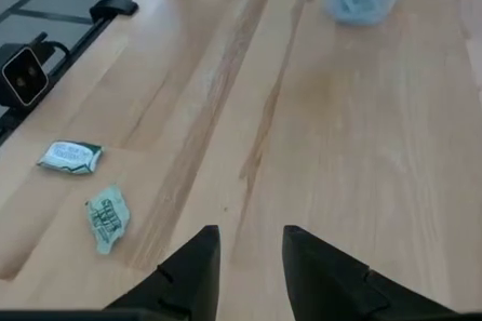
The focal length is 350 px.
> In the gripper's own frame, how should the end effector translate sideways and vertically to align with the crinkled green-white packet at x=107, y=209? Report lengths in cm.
left by 9.1, down by 5.7
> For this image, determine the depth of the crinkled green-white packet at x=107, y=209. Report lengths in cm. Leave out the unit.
26.1
